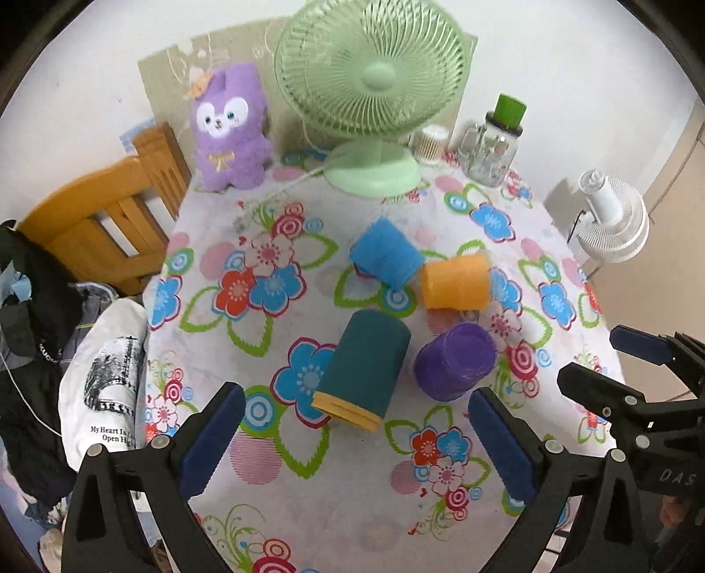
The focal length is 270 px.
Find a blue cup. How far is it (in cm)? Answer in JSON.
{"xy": [385, 254], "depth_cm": 29.6}
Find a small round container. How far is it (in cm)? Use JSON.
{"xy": [429, 141], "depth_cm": 42.7}
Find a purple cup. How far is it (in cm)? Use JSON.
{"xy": [454, 366], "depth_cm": 21.5}
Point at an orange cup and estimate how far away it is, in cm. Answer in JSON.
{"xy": [456, 282], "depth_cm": 28.2}
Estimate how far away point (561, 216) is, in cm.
77.6
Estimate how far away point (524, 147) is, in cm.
51.7
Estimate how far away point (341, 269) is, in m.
0.349
